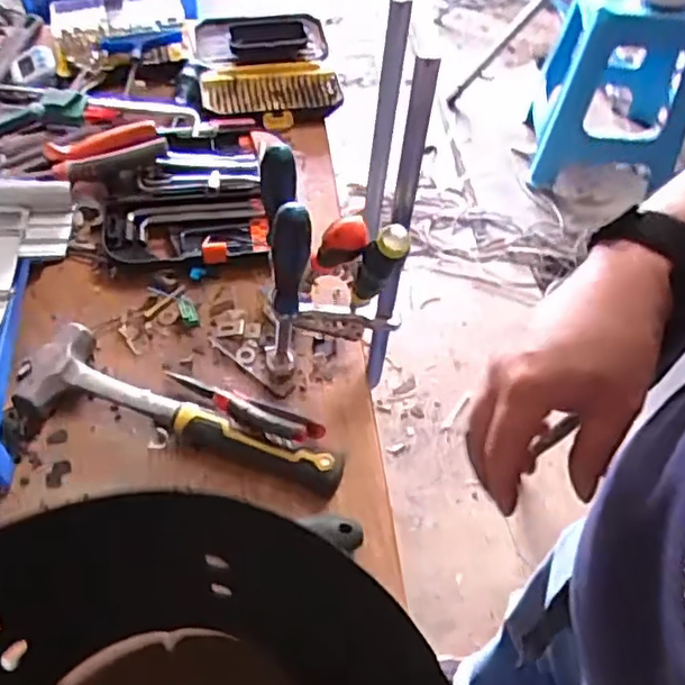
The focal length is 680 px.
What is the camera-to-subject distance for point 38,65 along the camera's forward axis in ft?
2.831

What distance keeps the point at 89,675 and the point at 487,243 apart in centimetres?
133.0

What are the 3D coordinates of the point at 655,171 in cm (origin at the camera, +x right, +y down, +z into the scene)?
(73.3, -40.3, 165.6)

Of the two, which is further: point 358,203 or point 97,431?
point 358,203

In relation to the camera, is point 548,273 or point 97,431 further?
point 548,273

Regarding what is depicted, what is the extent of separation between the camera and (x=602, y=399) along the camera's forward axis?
0.352m

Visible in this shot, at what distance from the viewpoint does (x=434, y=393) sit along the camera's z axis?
1372 millimetres

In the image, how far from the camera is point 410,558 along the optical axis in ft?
3.961

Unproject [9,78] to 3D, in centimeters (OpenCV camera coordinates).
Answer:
(-44.6, -35.4, 88.5)

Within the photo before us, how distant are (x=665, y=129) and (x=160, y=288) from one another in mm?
1369

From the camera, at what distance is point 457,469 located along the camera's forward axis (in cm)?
128.2

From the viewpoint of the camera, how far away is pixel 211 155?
2.558 feet

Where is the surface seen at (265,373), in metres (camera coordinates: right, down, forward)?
(-0.074, 0.029, 0.647)

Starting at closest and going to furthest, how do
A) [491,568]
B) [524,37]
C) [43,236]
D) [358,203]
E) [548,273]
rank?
[43,236] < [491,568] < [548,273] < [358,203] < [524,37]

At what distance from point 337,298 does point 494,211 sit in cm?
106.7

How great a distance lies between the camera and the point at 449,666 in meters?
1.065

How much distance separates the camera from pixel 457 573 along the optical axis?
121.2 cm

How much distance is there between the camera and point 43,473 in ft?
1.879

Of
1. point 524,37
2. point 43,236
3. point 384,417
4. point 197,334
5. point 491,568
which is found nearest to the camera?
point 43,236

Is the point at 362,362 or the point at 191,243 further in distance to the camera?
the point at 191,243

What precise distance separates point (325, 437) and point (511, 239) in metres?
1.124

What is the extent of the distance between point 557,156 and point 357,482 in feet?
4.255

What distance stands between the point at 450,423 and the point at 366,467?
0.792 metres
